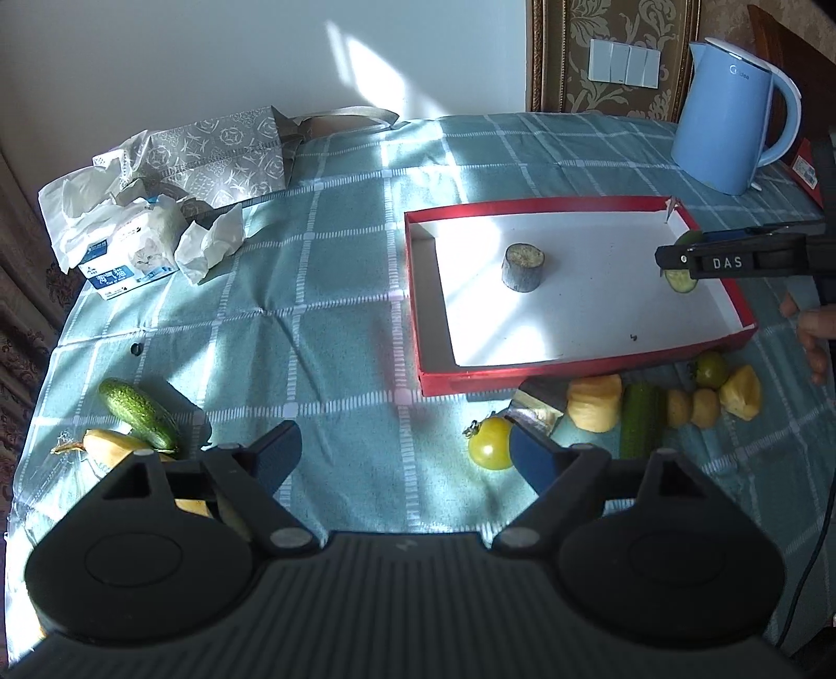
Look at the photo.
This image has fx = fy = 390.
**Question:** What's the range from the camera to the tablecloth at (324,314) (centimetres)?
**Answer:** 34.4 centimetres

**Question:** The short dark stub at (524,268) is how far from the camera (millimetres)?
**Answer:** 308 millimetres

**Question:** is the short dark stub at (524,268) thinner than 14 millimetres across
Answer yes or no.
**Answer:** No

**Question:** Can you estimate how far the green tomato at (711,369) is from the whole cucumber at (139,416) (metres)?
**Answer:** 0.467 metres

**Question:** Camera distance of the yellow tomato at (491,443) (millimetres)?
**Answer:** 232 millimetres

